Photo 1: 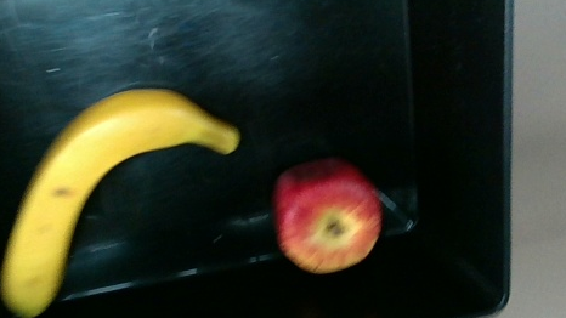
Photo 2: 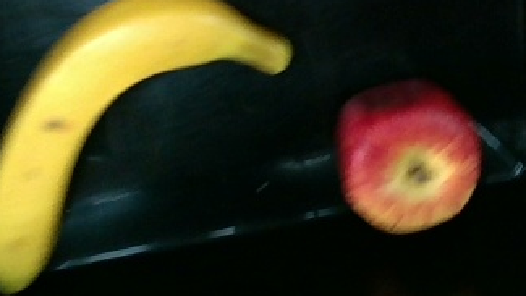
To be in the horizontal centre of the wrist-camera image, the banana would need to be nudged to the right.
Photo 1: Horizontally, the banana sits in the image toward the left.
